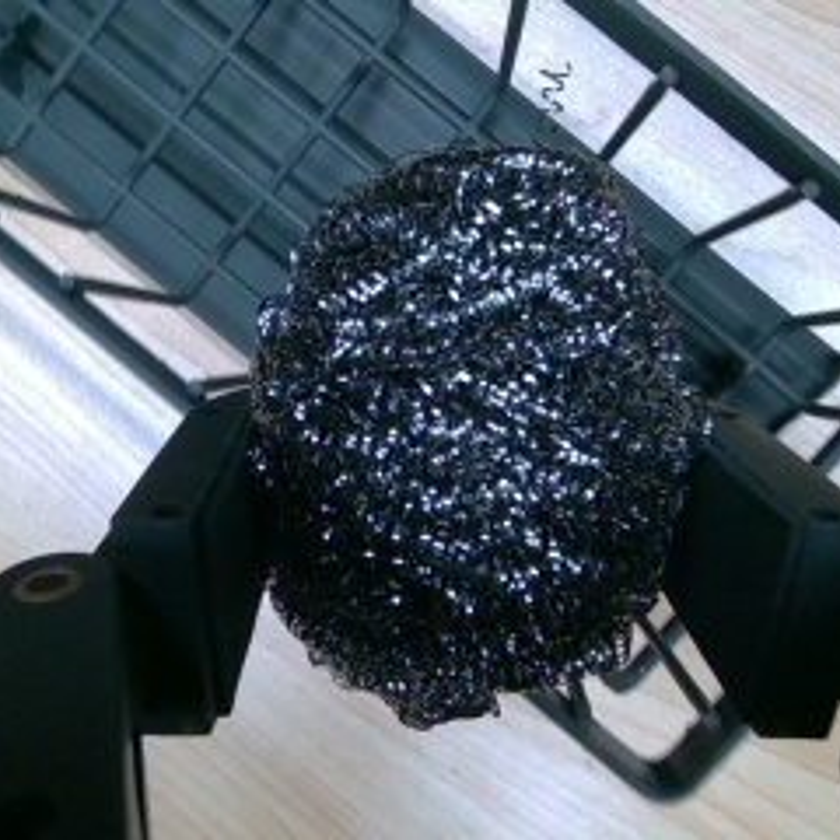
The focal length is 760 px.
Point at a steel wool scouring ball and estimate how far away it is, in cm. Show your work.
Position in the image: (484, 418)
Endpoints: (369, 180), (554, 679)
Size in the image = sqrt((554 - 369)**2 + (679 - 180)**2) = 532 px
Actual size ~ 5.3 cm
Depth = focal length * actual size / size in the image = 760 * 5.3 / 532 = 7.6 cm
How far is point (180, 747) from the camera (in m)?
0.233
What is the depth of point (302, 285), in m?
0.077
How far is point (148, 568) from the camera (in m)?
0.070
